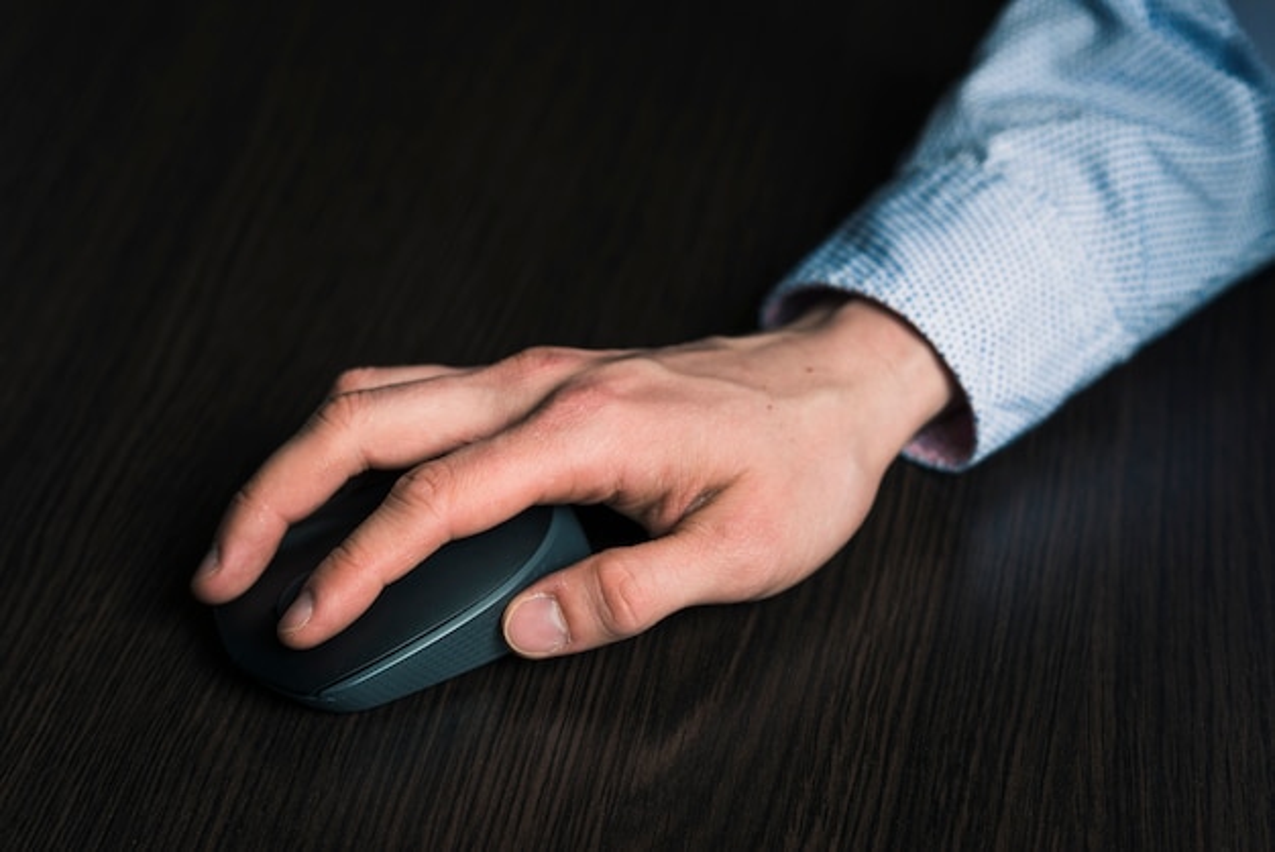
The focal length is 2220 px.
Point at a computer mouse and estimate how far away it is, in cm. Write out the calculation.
Pixel: (402, 614)
Endpoints: (227, 651), (589, 549)
Size in the image = sqrt((589 - 227)**2 + (651 - 549)**2) = 376 px
True size ~ 9.3 cm
Distance from the camera = focal length * true size / size in the image = 2220 * 9.3 / 376 = 54.9 cm
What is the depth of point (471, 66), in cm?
77.9
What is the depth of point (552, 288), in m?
0.684
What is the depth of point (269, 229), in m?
0.703
